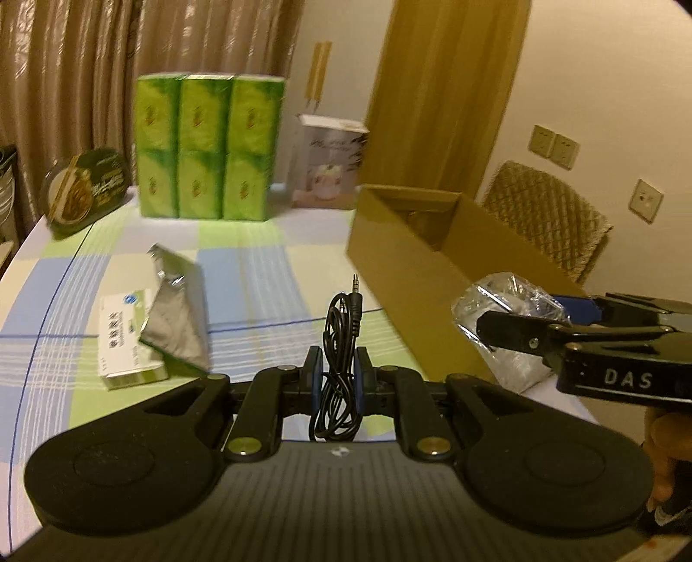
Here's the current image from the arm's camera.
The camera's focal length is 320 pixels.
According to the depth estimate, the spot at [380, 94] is 28 in from the camera.
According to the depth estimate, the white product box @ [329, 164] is 24 in from the camera.
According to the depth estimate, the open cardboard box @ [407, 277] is 15 in from the camera.
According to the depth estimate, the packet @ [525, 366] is 6 in from the camera.
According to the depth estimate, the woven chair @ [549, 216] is 30 in from the camera.
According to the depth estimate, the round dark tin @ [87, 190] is 17 in from the camera.
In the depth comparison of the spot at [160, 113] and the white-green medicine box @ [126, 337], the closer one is the white-green medicine box @ [126, 337].
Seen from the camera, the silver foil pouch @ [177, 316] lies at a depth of 12 in.
